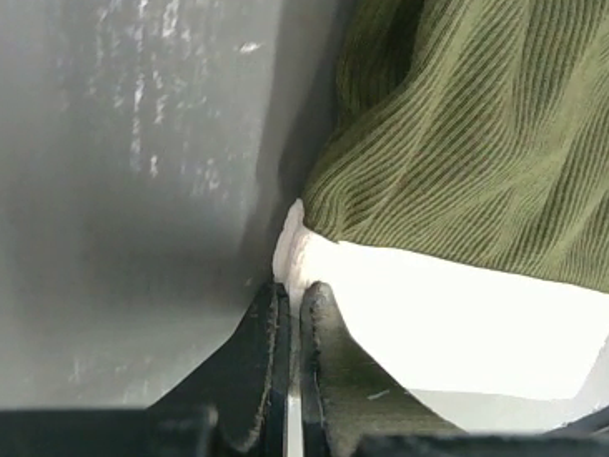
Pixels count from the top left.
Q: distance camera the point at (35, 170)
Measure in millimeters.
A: In camera coordinates, the point at (35, 170) has a depth of 110 mm.
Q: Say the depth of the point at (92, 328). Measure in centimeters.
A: In camera coordinates, the point at (92, 328) has a depth of 12.8 cm.
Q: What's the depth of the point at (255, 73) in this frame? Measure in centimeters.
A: The point at (255, 73) sits 12.7 cm from the camera.
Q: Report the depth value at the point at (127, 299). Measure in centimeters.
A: Relative to the camera, the point at (127, 299) sits at a depth of 13.0 cm.
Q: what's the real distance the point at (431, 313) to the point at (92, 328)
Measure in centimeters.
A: A string stretched from the point at (431, 313) to the point at (92, 328) would measure 8.8 cm.
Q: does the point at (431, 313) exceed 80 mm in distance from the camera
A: yes
